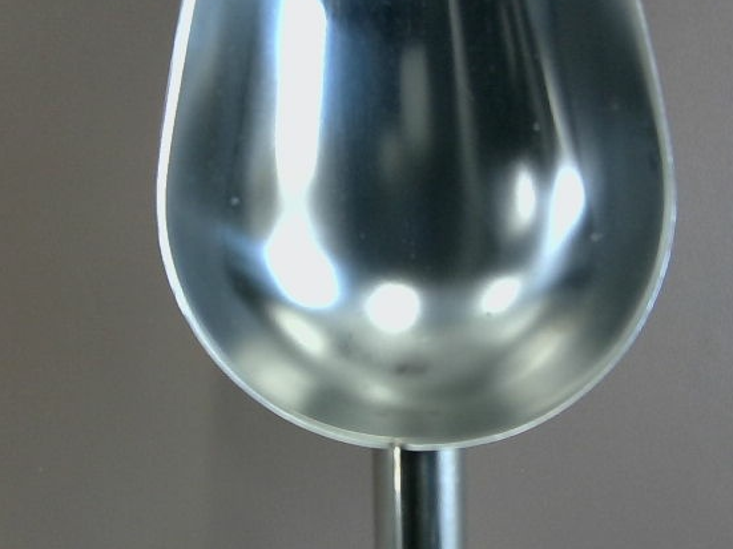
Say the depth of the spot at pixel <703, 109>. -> 0.263 m
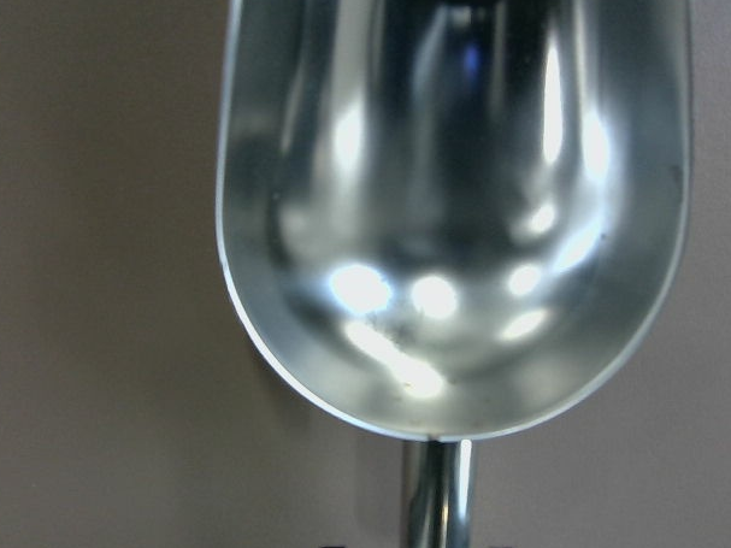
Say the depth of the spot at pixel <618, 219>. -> 0.130 m
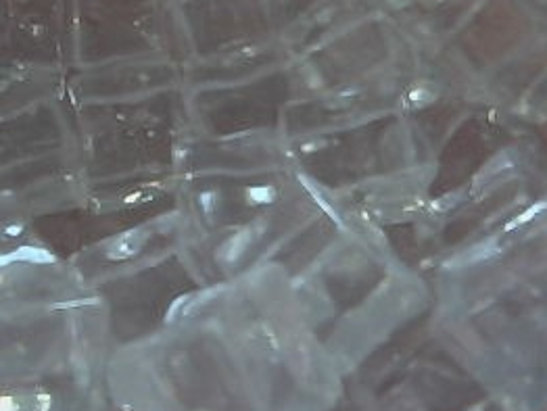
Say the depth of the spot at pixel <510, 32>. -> 0.182 m
